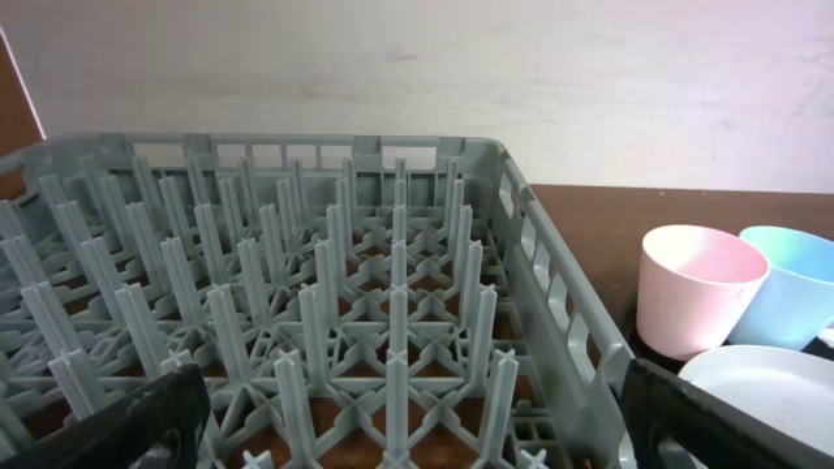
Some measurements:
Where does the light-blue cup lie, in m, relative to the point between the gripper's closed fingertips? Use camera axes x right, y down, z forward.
(0.270, 0.023, 0.208)
